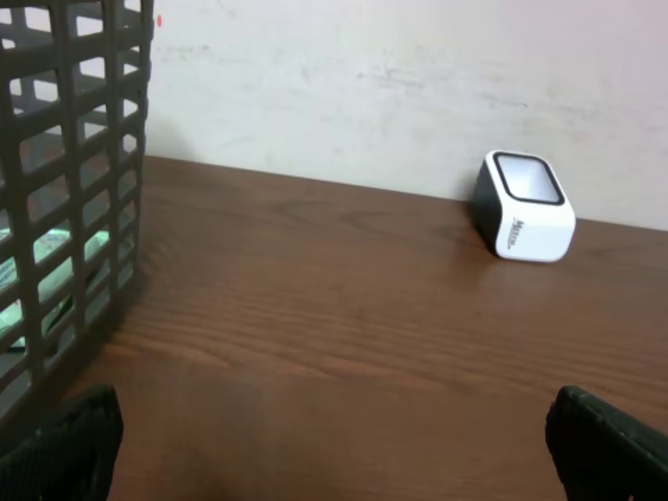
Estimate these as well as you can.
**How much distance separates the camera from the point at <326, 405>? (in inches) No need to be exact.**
12 inches

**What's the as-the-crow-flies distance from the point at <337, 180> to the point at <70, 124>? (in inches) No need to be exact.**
18 inches

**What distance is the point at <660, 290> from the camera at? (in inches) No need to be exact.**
20 inches

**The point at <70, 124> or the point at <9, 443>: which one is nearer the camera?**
the point at <9, 443>

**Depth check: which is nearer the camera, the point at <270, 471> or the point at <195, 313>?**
the point at <270, 471>

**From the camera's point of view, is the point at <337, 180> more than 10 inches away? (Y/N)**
Y

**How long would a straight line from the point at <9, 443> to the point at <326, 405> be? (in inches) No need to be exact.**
10 inches

